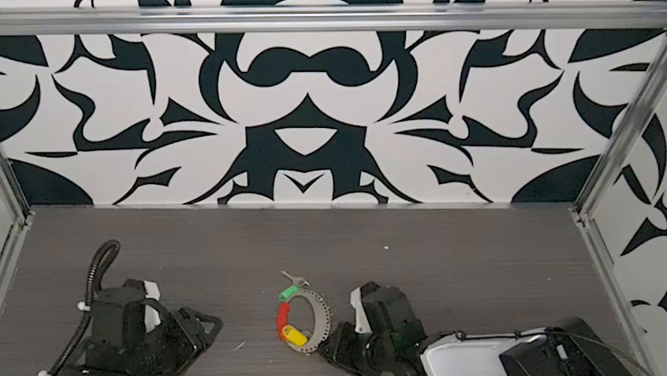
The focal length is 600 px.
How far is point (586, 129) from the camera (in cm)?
113.9
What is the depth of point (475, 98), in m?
1.092
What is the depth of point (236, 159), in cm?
118.4
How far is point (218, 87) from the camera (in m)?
1.071
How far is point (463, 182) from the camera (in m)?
1.255
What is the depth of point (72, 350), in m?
0.697
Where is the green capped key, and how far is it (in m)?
(287, 293), 1.093 m
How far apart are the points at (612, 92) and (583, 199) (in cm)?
24.9
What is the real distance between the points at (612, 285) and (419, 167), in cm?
44.0
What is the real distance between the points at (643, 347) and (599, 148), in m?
0.389
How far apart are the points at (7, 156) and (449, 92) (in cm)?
85.7
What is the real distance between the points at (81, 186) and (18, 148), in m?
0.141
